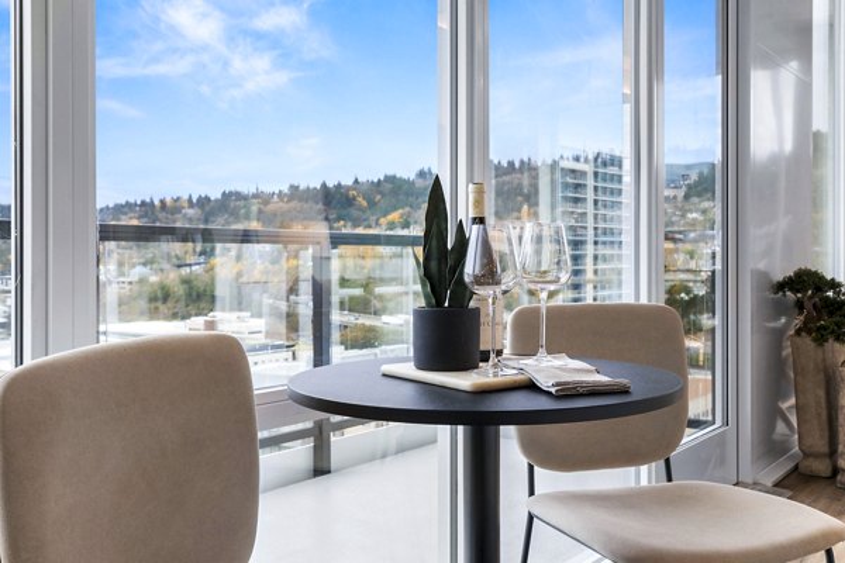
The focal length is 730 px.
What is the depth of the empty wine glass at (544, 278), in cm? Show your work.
Opposite edges: (545, 223), (545, 364)
Physical size ≈ 25.4 cm
Apparent size = 364 − 223 = 141 px
Depth = focal length × physical size ÷ apparent size = 730 × 25.4 ÷ 141 = 131.5 cm
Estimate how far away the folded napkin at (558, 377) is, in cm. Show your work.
Opposite edges: (501, 359), (630, 389)
Physical size ≈ 20.1 cm
Apparent size = √((630 − 501)² + (389 − 359)²) = 132 px
Depth = focal length × physical size ÷ apparent size = 730 × 20.1 ÷ 132 = 111.2 cm
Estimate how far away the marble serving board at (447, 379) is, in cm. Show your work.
Opposite edges: (380, 370), (529, 385)
Physical size ≈ 23.9 cm
Apparent size = √((529 − 380)² + (385 − 370)²) = 150 px
Depth = focal length × physical size ÷ apparent size = 730 × 23.9 ÷ 150 = 116.3 cm
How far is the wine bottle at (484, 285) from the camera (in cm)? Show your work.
Opposite edges: (468, 194), (496, 363)
Physical size ≈ 31.1 cm
Apparent size = √((496 − 468)² + (363 − 194)²) = 171 px
Depth = focal length × physical size ÷ apparent size = 730 × 31.1 ÷ 171 = 132.8 cm
